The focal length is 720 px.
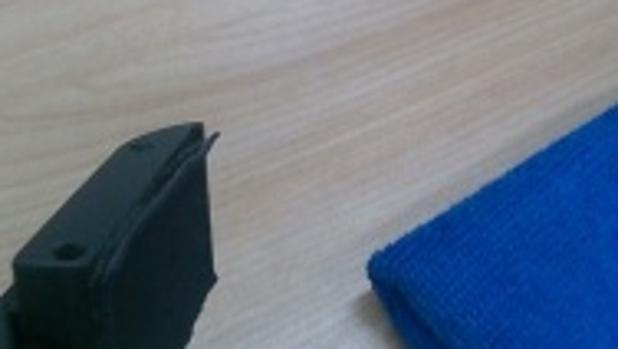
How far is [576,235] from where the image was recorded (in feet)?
0.50

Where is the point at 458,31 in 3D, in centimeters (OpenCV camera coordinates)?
(4.6, -4.4, 21.2)

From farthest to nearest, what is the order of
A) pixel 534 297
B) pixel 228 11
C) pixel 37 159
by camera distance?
pixel 228 11 → pixel 37 159 → pixel 534 297

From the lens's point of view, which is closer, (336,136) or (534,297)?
(534,297)

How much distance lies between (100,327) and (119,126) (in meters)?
0.12

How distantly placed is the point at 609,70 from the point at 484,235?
9.0 cm

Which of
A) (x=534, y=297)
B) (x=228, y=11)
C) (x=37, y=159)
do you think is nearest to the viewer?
(x=534, y=297)

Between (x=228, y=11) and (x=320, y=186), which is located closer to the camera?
(x=320, y=186)

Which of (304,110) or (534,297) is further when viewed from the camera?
(304,110)

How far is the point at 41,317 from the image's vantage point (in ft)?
0.23

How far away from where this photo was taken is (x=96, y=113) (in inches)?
7.28

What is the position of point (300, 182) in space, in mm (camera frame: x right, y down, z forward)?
(-2, 2, 178)

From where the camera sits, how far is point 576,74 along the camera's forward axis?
0.21 m

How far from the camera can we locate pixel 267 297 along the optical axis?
161 millimetres

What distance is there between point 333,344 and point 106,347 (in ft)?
0.29

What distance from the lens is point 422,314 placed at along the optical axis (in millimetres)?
146

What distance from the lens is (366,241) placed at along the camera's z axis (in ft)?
0.56

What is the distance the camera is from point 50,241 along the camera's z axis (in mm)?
74

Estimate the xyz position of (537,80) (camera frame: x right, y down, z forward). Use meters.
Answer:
(0.067, -0.028, 0.204)

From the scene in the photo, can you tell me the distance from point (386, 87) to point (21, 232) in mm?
98

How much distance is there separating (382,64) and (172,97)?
5.9 centimetres

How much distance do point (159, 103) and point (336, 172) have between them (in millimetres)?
50

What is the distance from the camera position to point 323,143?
185 millimetres
